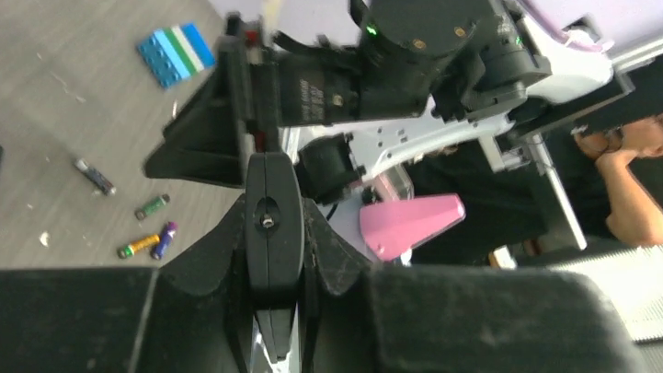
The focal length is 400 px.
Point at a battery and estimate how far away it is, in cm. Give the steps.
Position in the image: (90, 172)
Opposite edges: (77, 160), (113, 194)
Apparent span = √((113 - 77)² + (194 - 160)²) = 50 px
True span ≈ 4.4 cm
Depth = focal length × true span / apparent span = 400 × 4.4 / 50 = 35.2 cm
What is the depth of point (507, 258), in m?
2.95
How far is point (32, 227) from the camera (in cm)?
30.0
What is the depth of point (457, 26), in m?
0.20
